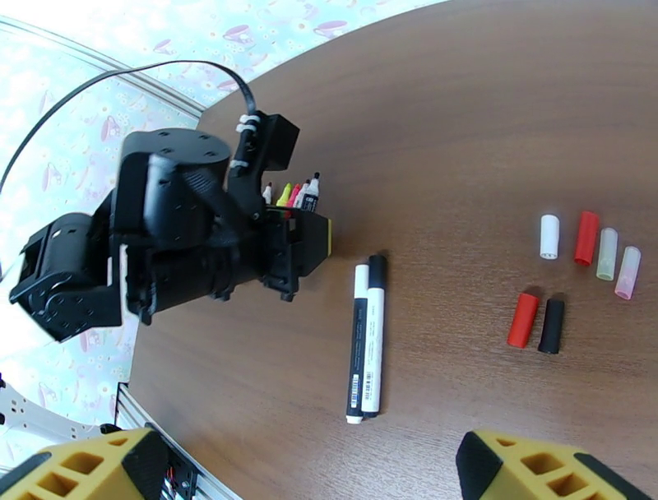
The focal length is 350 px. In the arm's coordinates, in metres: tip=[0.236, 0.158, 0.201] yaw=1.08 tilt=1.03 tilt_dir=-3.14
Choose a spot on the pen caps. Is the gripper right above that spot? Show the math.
Pen caps: pixel (586, 238)
Going straight down, the gripper lands at: (480, 410)
Gap right in the picture ≈ 0.106 m
Gap up in the picture ≈ 0.107 m
Picture right, in the arm's axes = (cos(yaw), sin(yaw)) = (cos(1.08), sin(1.08)) = (0.471, 0.882)
Picture up, in the arm's axes = (-sin(yaw), cos(yaw)) = (-0.882, 0.471)
Move = gap right · picture right + gap up · picture up = 0.106 · (0.471, 0.882) + 0.107 · (-0.882, 0.471) = (-0.044, 0.144) m
Target = tip + move = (0.236, 0.158) + (-0.044, 0.144) = (0.192, 0.302) m
Length of the move = √((-0.044)² + 0.144²) = 0.151 m
Lined up (within 0.02 m)? 0.151 ≥ 0.02, so no
